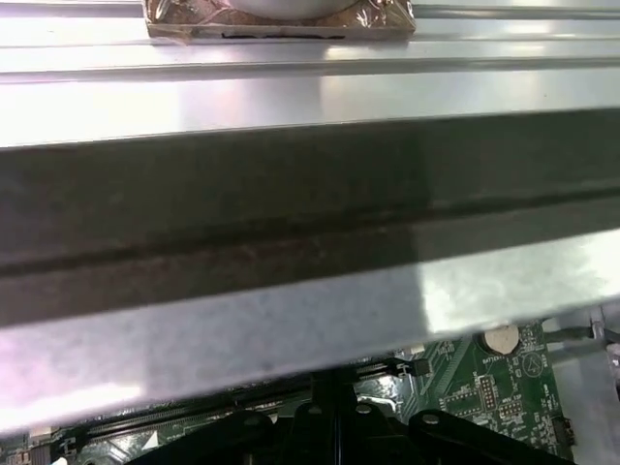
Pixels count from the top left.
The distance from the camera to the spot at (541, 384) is 19.8 centimetres.
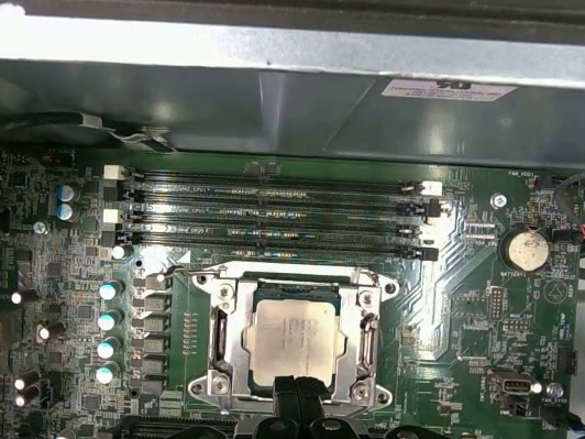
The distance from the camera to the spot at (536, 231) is 21.7 centimetres.
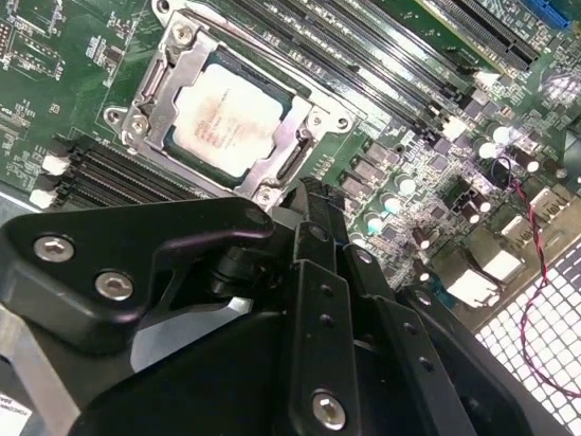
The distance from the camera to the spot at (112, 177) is 21.2 centimetres.
